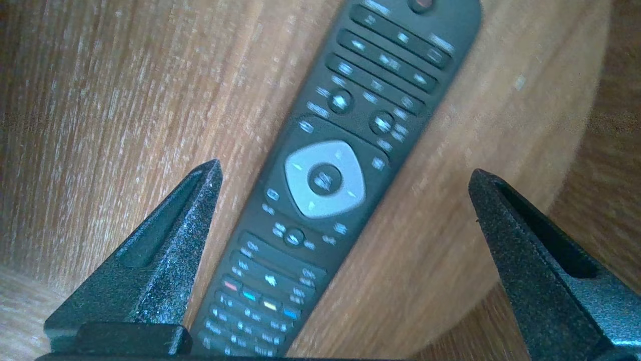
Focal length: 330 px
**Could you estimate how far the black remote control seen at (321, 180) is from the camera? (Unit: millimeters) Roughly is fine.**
129 mm

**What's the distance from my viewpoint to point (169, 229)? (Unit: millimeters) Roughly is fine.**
87 mm

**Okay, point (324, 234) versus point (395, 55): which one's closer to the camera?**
Point (395, 55)

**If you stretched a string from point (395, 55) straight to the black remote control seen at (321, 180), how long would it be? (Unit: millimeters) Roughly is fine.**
53 mm

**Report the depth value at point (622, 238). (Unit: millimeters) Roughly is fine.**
109 mm

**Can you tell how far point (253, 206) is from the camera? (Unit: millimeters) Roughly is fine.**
137 mm

